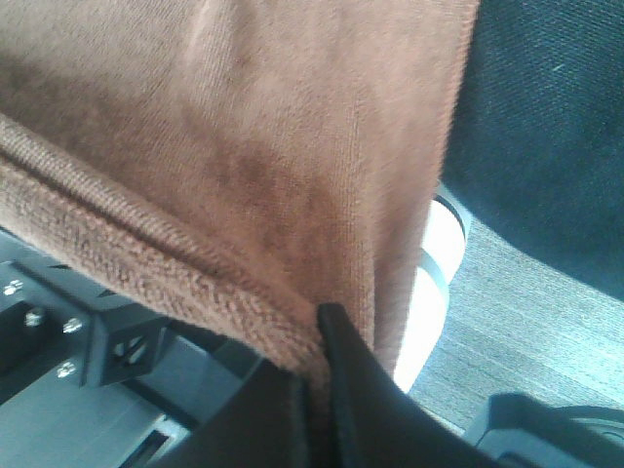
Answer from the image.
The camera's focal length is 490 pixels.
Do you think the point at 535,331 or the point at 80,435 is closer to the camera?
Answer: The point at 80,435.
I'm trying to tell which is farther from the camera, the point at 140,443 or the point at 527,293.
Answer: The point at 527,293.
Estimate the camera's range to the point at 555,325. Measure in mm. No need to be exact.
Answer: 1216 millimeters.
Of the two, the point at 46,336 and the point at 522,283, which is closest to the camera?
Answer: The point at 46,336.
